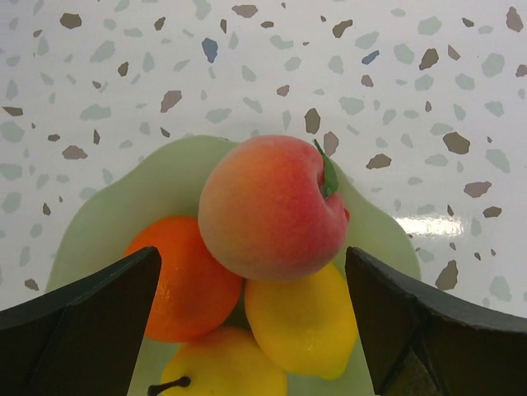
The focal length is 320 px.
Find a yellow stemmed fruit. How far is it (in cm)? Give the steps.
Position in the image: (222, 363)
Edges: (169, 361), (271, 361)
Apparent size = 271 − 169 = 102 px
Physical size ≈ 6.0 cm
Depth = focal length × physical size / apparent size = 320 × 6.0 / 102 = 18.8 cm
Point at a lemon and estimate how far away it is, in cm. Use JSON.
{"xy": [305, 322], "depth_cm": 17.7}
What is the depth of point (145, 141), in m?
0.257
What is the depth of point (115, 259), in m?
0.201
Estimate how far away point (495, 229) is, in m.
0.239
